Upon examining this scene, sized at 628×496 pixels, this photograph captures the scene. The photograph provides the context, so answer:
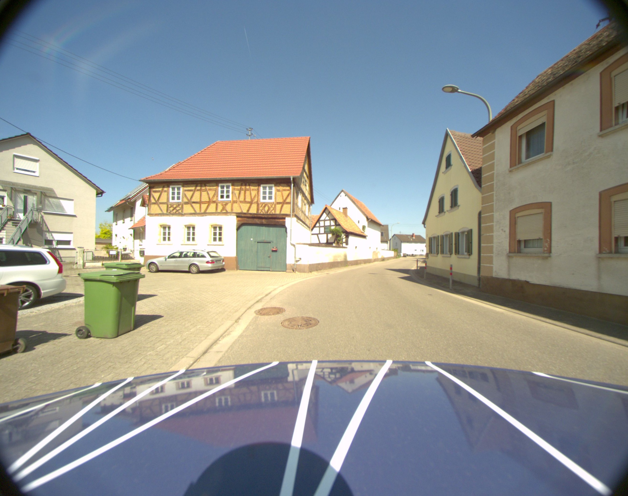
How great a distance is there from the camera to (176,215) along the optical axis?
15.9 m

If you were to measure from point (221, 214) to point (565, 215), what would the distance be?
54.0ft

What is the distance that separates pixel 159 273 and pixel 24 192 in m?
12.3

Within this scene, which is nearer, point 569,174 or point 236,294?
point 569,174

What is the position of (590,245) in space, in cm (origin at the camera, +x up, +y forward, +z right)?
(12, 512, 639)

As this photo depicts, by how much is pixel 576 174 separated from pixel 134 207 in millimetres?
33446

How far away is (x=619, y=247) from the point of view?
4.79 m

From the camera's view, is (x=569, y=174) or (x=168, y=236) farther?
(x=168, y=236)

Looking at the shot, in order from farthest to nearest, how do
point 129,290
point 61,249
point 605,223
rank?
point 61,249 → point 605,223 → point 129,290

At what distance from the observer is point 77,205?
1818cm

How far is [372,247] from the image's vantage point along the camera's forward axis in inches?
1181

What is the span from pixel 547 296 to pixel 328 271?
12191 millimetres

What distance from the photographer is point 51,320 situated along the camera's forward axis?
4774 millimetres

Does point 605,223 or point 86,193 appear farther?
point 86,193

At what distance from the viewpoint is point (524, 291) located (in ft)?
21.8

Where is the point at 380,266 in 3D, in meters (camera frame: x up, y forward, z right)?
(-1.70, 23.63, 6.98)

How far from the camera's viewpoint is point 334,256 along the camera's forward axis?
18.9 m

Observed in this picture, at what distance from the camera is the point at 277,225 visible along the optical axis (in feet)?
49.8

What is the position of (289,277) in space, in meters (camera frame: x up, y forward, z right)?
(-1.61, 13.01, -1.52)

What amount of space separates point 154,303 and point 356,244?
1966 cm

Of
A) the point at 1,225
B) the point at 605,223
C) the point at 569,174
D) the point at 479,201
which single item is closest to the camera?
the point at 605,223

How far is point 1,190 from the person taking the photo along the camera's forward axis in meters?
15.2

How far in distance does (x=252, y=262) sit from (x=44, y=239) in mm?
16312
